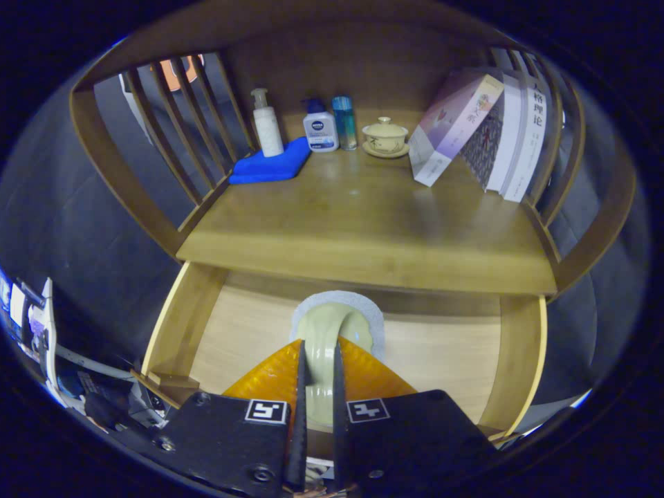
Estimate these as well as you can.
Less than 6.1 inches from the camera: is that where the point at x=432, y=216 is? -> no
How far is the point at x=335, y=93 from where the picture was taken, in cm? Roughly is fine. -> 33 centimetres
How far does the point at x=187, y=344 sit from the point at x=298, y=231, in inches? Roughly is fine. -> 11 inches
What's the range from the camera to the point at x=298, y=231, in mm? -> 274 millimetres
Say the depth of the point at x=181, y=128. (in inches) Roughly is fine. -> 9 inches
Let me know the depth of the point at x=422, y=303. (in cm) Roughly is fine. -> 31 centimetres
